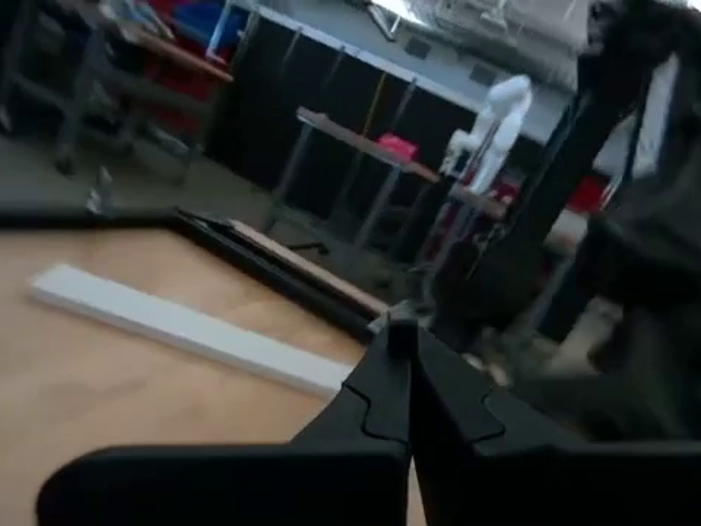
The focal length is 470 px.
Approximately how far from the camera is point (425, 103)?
159.08 inches

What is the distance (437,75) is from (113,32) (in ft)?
8.662

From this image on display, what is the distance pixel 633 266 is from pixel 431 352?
22.9 cm

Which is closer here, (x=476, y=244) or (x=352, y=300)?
(x=476, y=244)

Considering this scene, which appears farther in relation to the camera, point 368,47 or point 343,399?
point 368,47

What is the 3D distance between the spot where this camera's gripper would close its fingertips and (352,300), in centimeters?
48.0

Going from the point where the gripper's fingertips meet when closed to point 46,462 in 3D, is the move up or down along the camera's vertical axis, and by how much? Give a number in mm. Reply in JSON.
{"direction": "down", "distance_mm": 73}

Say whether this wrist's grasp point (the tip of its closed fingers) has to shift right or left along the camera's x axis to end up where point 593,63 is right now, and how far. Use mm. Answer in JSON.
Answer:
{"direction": "right", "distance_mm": 190}

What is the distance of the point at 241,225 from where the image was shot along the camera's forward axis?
2.286ft

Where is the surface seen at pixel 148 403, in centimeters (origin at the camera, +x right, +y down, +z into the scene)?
(-12.2, 8.5, 28.8)

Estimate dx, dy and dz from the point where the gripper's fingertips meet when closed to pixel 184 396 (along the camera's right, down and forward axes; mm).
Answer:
(-122, 67, 202)

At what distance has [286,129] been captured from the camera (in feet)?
14.072

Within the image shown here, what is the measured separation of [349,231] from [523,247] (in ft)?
10.282

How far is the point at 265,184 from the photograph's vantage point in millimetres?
4323

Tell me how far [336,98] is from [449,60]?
3.616 ft

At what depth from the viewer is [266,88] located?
170.80 inches

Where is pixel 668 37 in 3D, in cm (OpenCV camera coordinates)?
(24.8, -17.6, 35.7)

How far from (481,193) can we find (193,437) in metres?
2.343

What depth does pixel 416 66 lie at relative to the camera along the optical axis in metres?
4.339

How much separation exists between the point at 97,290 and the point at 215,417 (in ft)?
0.481

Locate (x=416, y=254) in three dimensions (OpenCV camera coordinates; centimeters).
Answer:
(49.1, -5.9, 346.4)

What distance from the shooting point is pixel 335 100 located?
4219 mm

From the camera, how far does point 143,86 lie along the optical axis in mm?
3334

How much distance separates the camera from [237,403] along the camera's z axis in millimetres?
328

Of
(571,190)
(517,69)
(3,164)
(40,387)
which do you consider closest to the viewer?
(40,387)

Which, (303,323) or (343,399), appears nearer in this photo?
(343,399)

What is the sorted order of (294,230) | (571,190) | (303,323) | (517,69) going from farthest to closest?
(517,69)
(294,230)
(303,323)
(571,190)
